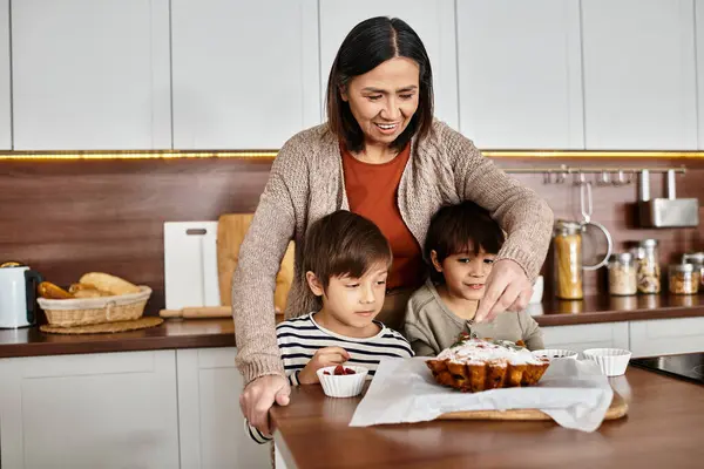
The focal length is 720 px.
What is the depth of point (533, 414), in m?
0.86
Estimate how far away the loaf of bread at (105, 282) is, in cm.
226.2
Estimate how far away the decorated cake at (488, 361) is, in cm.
94.1
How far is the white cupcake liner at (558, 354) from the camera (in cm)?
117.6
